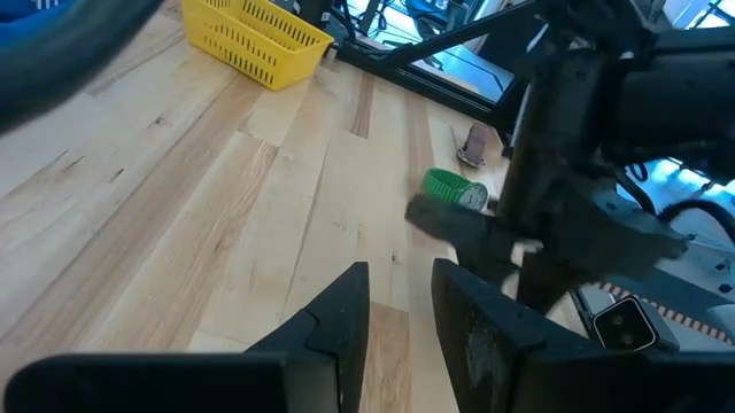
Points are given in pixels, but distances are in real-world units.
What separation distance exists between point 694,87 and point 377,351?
0.23 metres

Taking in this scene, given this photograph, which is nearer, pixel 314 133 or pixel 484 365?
pixel 484 365

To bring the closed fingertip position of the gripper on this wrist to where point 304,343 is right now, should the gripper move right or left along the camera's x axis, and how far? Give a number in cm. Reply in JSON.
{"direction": "left", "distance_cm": 2.1}

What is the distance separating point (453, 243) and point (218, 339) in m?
0.15

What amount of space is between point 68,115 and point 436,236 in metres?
0.29

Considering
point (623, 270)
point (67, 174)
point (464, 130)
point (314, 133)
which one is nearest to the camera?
point (623, 270)

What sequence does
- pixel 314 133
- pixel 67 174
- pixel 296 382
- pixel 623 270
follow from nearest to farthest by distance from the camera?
pixel 296 382, pixel 623 270, pixel 67 174, pixel 314 133

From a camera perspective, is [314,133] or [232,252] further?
[314,133]

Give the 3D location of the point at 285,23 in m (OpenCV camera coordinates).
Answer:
(-0.111, -0.246, 0.486)

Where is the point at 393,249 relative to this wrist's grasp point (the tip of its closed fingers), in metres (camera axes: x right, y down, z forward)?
(0.010, 0.015, 0.210)

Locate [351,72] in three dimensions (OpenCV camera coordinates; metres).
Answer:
(-0.028, -0.213, 0.575)

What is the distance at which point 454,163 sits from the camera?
1.602 ft

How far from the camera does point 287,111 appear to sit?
414 millimetres

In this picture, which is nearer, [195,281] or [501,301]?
[501,301]

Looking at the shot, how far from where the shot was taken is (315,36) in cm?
47.9

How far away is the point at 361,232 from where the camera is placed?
319mm

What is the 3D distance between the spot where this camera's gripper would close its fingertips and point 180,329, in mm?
154

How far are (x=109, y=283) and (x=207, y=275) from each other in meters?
0.05

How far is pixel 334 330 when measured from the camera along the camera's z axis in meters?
0.07

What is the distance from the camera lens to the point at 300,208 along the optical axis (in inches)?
12.22

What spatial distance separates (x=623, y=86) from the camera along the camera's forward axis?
21.0 centimetres

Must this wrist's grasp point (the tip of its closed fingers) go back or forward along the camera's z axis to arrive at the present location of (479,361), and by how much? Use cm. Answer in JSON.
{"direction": "back", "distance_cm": 3.8}

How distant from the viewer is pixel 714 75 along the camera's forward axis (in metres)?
0.18

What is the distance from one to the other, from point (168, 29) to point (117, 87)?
6.34 inches

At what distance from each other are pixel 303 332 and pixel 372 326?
0.654 ft

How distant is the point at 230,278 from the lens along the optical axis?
0.778 ft

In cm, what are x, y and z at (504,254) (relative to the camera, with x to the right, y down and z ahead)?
(9.1, 3.0, 25.0)
